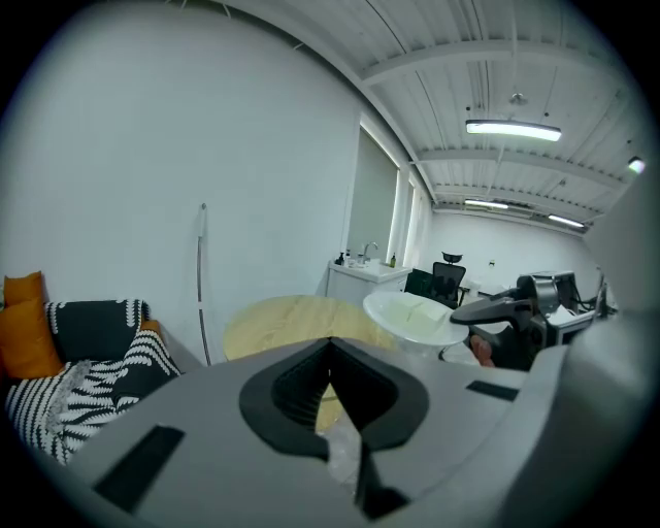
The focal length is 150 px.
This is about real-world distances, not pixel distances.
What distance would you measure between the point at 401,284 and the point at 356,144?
160.9cm

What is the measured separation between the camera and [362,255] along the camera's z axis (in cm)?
164.4

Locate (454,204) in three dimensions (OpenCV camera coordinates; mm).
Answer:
(3755, -1759, 3814)

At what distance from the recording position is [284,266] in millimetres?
1106

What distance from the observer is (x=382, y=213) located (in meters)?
2.277

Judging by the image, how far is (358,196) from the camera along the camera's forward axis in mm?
1744

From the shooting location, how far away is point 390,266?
1868 millimetres

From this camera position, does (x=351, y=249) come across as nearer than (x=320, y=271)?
No

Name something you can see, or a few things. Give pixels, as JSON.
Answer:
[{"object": "plate", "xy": [413, 316]}]

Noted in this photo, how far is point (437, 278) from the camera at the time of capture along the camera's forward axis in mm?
2111

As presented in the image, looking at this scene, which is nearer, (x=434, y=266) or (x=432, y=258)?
(x=434, y=266)

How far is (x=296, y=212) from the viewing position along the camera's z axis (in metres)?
1.090

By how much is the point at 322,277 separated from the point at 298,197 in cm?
71.7

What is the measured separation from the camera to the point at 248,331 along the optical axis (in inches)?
17.34

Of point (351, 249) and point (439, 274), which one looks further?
point (439, 274)

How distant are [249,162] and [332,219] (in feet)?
2.634

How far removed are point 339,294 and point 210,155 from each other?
1358 millimetres

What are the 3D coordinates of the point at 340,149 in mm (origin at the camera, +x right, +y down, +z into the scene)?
(102, -1063, 1263)
